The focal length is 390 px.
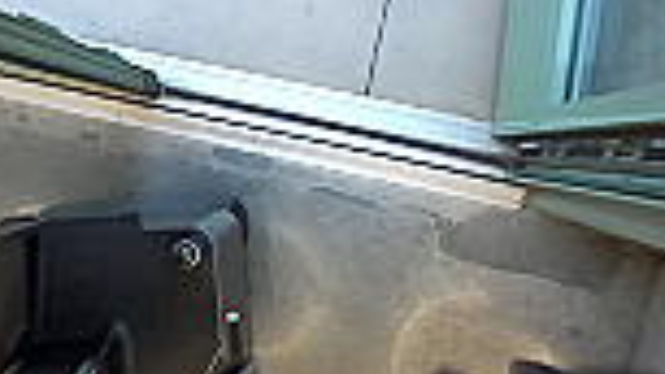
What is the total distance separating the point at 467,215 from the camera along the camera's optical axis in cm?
101.2

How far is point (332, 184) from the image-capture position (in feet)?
3.439

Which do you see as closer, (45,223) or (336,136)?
(45,223)

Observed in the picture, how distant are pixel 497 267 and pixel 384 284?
27.4cm

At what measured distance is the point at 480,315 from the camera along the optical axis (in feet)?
3.407

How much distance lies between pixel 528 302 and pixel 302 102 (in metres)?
0.793

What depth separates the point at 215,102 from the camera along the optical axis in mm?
1053

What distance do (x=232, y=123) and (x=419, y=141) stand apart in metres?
0.499

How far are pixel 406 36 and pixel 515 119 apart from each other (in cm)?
32.4

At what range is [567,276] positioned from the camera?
2.998ft

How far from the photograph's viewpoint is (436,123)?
40.91 inches

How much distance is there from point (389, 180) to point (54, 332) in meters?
0.797

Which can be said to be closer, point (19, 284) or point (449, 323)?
point (19, 284)

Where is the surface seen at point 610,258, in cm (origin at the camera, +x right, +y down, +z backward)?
(68.7, 17.8, -96.8)

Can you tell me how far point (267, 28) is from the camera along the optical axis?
3.230 feet

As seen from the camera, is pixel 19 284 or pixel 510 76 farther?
pixel 510 76

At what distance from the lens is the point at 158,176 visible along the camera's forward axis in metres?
1.069

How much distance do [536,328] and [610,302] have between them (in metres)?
0.207

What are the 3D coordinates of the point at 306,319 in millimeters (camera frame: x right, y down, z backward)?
(-62, 315, -930)

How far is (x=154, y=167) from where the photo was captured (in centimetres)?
106.8

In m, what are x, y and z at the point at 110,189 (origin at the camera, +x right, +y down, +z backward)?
(-0.603, 0.006, -1.070)
